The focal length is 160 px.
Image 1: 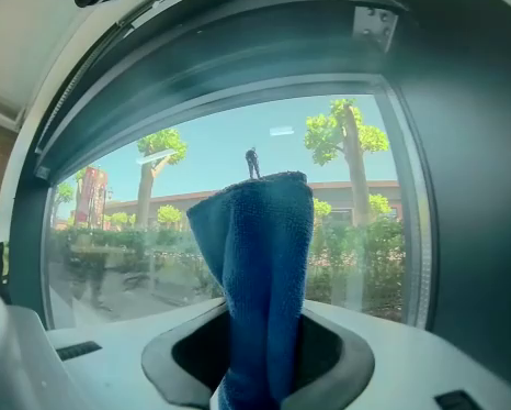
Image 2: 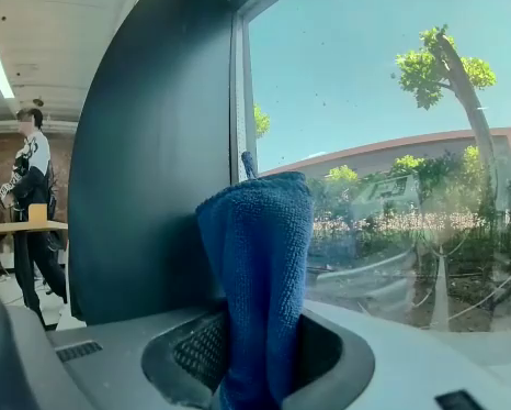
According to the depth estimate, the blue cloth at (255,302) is 0.071 m from the camera.
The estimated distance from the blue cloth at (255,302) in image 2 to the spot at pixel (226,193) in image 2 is 0.058 m.
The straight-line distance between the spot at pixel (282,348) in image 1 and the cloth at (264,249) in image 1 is 0.051 m.
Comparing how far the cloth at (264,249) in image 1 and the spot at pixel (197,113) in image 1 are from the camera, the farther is the spot at pixel (197,113) in image 1.
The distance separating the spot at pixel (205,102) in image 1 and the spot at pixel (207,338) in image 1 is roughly 0.231 m.
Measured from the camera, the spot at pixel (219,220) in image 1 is 0.091 m away.
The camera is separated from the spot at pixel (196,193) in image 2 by 0.122 m.
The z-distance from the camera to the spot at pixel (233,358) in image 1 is 0.067 m.
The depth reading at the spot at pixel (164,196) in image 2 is 0.104 m.
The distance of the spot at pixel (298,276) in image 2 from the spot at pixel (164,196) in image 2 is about 0.096 m.
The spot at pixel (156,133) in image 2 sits 0.102 m from the camera.
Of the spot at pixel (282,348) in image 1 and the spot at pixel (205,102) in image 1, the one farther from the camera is the spot at pixel (205,102) in image 1.
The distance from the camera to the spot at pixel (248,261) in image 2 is 0.076 m.
